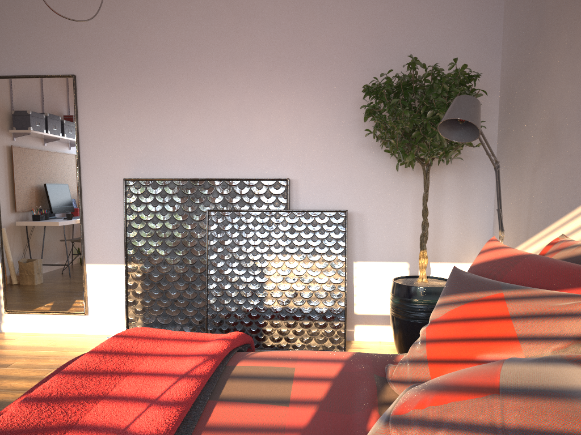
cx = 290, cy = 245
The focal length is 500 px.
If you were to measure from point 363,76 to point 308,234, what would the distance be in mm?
1207

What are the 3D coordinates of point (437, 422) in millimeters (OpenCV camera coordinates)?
(288, 348, 986)

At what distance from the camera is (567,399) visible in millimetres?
892

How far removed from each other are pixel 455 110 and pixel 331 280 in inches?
65.0

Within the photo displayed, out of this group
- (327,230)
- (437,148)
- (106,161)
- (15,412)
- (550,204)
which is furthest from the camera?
(106,161)

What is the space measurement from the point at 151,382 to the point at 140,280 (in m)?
2.36

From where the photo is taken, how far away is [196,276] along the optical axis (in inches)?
149

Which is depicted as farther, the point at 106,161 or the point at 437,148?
the point at 106,161

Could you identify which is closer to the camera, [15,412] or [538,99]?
[15,412]

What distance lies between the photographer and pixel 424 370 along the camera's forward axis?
156cm

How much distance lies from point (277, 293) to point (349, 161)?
1109mm

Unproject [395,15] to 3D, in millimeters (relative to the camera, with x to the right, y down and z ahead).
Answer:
(746, -1629, 3560)

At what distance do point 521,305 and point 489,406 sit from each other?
663 millimetres

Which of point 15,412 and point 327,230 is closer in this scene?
point 15,412

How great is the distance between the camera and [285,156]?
3743mm

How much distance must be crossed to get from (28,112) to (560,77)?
363cm

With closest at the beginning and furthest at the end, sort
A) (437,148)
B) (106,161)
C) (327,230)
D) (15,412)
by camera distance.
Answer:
(15,412) < (437,148) < (327,230) < (106,161)

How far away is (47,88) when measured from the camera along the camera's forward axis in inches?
150

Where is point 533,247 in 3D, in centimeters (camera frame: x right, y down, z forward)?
(143, 2, 295)

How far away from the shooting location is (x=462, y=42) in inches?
140

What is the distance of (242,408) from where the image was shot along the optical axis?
149 centimetres

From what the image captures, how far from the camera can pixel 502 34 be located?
3.52m

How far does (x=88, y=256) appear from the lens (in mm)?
3958
